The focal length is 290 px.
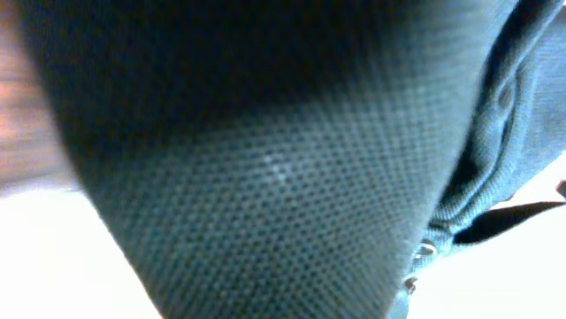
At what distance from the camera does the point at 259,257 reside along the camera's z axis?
0.063 metres

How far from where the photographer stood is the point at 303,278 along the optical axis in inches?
2.62

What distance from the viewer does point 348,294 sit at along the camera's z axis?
7.2cm

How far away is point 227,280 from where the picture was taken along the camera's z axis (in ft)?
0.207

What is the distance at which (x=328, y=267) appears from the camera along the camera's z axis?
69 millimetres

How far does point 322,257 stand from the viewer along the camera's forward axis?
68 millimetres
